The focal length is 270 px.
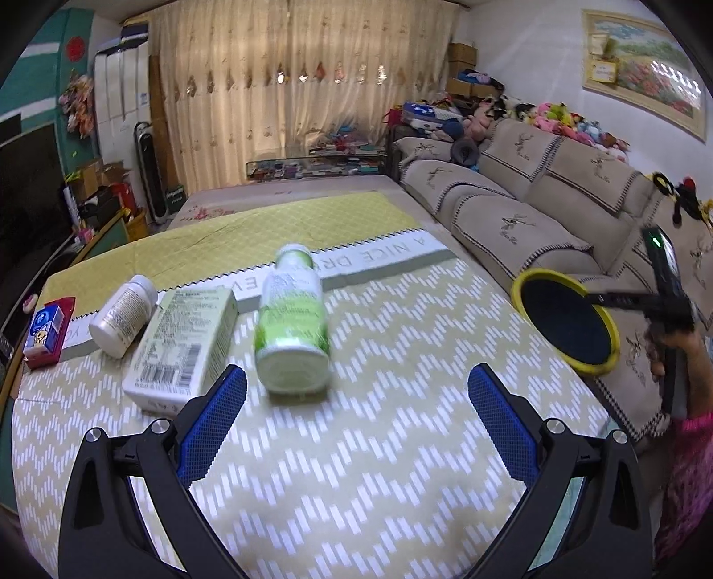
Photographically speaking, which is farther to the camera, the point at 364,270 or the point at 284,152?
the point at 284,152

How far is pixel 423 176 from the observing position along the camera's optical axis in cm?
172.6

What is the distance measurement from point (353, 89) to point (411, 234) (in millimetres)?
2639

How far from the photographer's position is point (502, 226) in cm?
110.8

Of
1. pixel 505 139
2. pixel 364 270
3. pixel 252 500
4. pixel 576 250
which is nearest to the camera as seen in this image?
pixel 252 500

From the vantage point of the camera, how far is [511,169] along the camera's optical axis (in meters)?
1.563

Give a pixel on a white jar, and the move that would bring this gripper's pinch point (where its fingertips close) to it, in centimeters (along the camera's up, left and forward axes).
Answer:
(123, 314), offset (1.6, 20.5, 4.8)

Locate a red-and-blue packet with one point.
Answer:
[47, 332]

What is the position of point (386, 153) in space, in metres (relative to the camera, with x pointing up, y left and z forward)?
(1.334, -0.310, 2.342)

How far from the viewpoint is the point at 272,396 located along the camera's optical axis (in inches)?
7.40

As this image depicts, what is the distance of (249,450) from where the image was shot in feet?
0.504

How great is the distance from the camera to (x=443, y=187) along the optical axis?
153.0cm

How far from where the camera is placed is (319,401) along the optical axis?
7.41 inches

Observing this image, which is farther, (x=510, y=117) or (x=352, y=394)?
(x=510, y=117)

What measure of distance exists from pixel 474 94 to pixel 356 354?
2.626m

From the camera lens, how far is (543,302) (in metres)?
0.454

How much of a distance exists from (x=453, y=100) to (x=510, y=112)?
26.22 inches

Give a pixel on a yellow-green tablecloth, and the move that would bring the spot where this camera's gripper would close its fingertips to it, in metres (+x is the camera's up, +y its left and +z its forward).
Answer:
[401, 356], offset (-0.018, -0.040, 0.093)

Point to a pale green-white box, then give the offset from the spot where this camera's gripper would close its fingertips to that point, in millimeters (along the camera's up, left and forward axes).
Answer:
(183, 343), offset (-4, 131, 49)

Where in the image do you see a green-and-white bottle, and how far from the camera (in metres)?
(292, 321), 0.166 metres

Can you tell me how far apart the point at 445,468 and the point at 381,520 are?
5.6cm

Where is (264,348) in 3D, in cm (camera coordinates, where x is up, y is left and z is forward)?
(-3.3, 5.5, 16.0)
